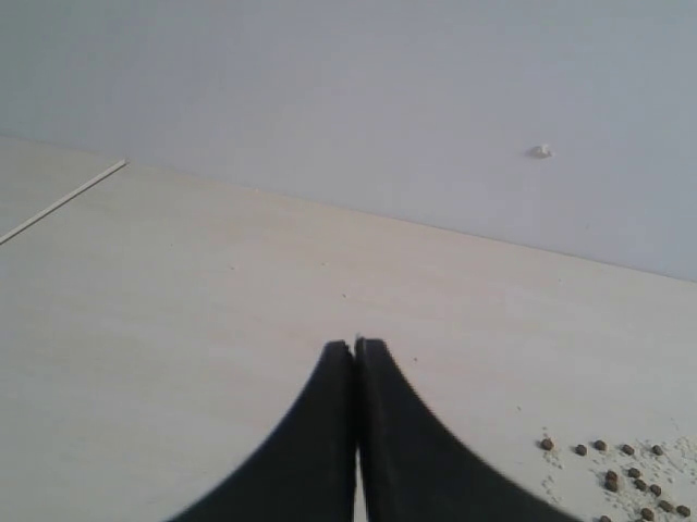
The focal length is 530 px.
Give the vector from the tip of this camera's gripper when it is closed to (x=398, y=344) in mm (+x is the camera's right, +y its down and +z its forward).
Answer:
(43, 62, 350)

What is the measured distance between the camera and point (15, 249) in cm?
50.3

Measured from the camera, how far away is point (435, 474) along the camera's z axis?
67 millimetres

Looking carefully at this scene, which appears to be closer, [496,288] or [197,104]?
[496,288]

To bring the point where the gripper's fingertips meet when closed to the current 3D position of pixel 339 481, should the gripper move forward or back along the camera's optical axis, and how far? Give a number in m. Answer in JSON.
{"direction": "back", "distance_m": 0.052}

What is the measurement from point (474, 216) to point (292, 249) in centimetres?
24.7

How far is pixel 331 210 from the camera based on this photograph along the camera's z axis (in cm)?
69.7

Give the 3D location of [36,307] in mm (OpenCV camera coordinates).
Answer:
(-250, 57, 436)

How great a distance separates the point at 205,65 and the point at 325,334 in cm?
36.6

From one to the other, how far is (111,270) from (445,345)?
31.4 centimetres

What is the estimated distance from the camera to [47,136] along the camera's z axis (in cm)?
71.7

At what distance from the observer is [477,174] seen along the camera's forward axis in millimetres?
658

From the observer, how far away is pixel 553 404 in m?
0.433

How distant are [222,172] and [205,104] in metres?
0.090

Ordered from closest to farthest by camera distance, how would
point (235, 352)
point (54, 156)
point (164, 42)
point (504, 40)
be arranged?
1. point (235, 352)
2. point (504, 40)
3. point (164, 42)
4. point (54, 156)

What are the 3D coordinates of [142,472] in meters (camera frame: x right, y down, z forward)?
(-0.121, 0.140, 0.321)

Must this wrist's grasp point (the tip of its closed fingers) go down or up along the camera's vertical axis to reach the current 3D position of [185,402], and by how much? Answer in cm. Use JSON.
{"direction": "down", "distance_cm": 8.3}

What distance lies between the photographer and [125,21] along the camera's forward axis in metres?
0.622

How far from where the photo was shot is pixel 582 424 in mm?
418

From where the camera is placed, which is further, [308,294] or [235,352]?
[308,294]

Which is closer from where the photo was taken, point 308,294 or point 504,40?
point 308,294

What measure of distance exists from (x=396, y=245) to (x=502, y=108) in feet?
0.648

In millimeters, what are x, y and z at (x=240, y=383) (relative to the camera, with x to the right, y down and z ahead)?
(-79, 108, 397)

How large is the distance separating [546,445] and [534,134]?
14.31 inches

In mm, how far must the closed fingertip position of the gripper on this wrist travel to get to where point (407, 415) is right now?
37

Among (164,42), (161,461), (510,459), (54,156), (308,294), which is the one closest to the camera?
(161,461)

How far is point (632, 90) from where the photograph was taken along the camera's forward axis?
585 millimetres
